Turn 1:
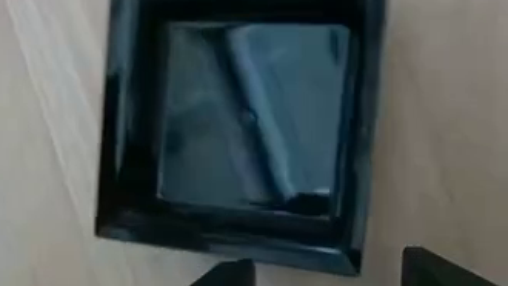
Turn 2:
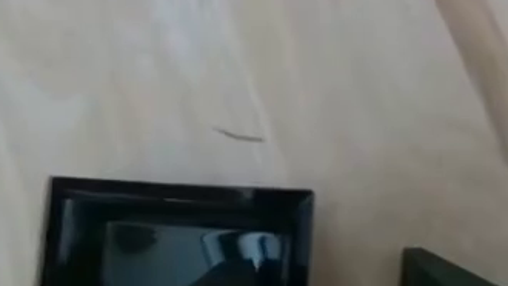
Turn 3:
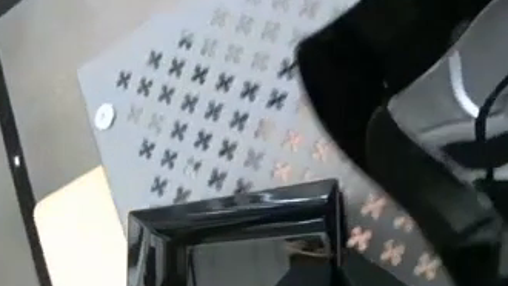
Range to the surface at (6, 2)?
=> 69.5 in
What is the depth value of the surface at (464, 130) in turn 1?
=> 4.2 in
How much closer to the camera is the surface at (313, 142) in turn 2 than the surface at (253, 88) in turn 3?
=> 2.7 in
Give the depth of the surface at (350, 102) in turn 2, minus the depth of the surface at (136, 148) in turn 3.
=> -3.4 in
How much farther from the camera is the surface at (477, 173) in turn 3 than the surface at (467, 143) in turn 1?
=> 1.6 in
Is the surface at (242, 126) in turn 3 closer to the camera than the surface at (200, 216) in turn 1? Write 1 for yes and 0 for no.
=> 0
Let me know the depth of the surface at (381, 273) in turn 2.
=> 4.1 in
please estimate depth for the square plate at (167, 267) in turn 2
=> 4.1 in
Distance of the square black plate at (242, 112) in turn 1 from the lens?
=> 4.3 in
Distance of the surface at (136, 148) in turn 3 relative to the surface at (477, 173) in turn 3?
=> 5.0 in
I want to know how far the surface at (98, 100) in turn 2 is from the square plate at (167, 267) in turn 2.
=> 2.0 in
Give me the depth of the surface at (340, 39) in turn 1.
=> 4.1 in
